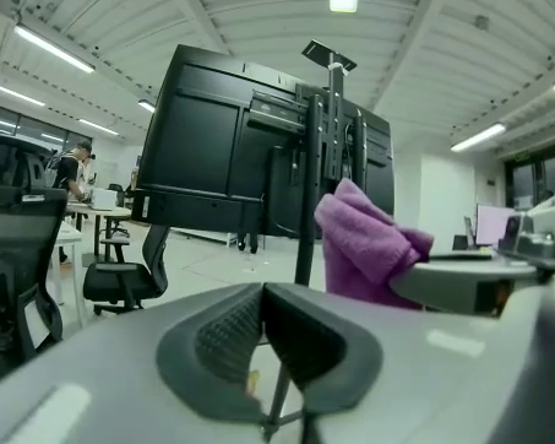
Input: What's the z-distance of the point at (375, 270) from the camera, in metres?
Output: Roughly 0.116 metres.
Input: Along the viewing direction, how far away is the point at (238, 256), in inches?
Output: 131.4 inches from the camera.
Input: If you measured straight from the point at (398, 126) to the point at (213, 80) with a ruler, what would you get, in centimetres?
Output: I'd say 383.3 centimetres.
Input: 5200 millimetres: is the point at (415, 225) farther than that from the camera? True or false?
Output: false
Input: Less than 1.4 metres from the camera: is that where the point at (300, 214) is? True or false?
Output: true
